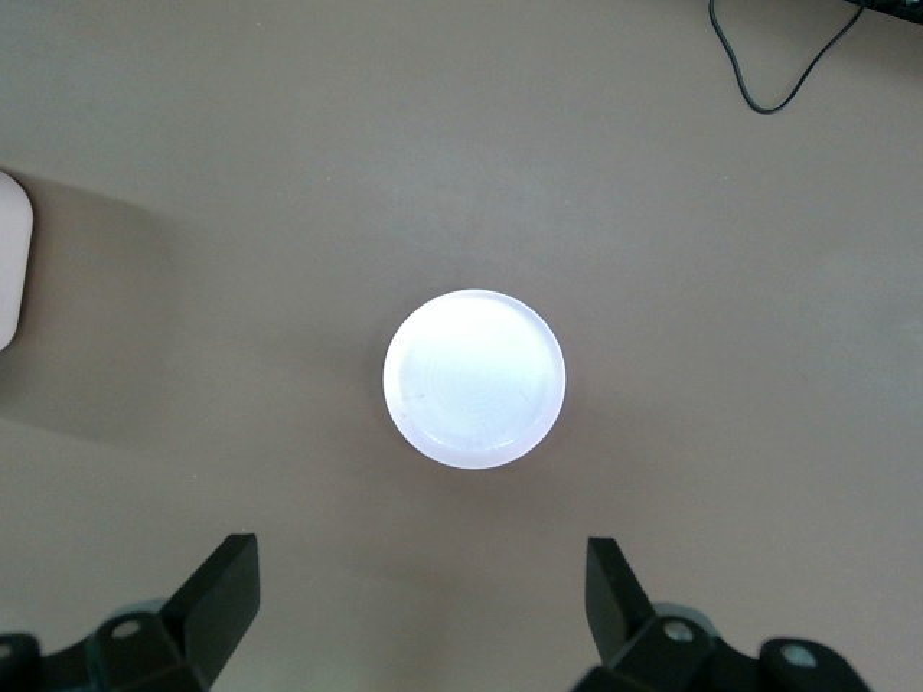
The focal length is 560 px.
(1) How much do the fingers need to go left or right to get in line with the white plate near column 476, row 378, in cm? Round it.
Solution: 3 to the right
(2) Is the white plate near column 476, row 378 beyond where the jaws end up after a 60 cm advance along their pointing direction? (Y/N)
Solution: N
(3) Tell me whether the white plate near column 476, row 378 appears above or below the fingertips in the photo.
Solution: above
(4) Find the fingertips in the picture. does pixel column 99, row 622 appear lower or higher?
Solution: lower
